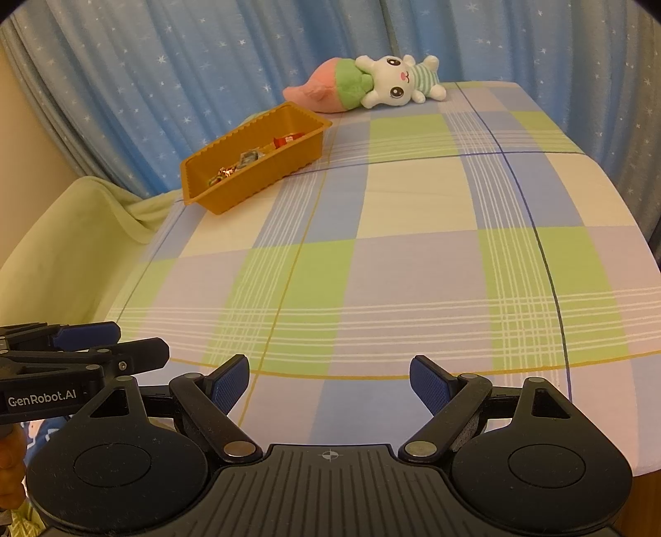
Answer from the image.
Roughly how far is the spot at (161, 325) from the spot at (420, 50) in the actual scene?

35 in

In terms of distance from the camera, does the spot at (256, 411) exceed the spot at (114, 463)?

yes

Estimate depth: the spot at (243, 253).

16 in

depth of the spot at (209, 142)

39 in

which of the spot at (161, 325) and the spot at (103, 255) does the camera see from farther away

the spot at (103, 255)

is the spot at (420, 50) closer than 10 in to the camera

no

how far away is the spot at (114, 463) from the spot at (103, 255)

57 in

